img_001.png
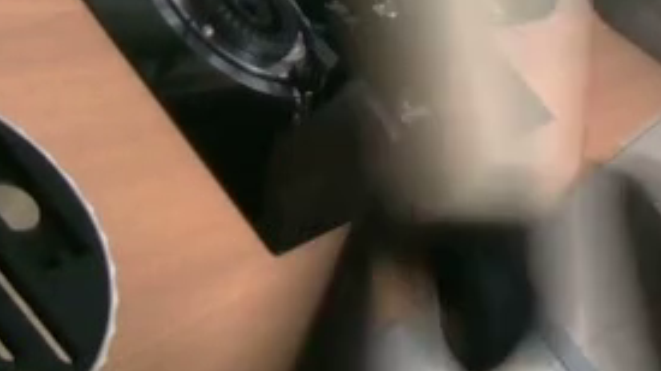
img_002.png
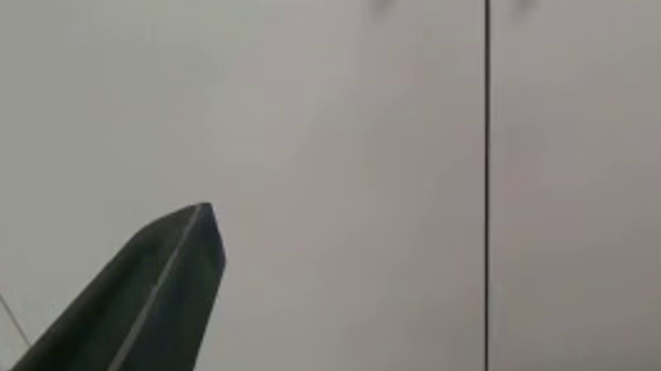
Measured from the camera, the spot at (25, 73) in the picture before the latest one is 588 mm away.
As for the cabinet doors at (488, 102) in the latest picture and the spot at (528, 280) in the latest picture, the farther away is the spot at (528, 280) in the latest picture.
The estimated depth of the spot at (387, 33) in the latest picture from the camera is 500 mm.
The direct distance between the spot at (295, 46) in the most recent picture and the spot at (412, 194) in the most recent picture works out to 136 mm.
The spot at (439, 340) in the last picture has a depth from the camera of 682 mm.
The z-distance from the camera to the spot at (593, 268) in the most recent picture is 593 mm.
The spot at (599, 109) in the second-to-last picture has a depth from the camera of 1254 mm.
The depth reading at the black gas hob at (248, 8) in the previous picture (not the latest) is 808 mm.
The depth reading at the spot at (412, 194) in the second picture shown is 579 mm.
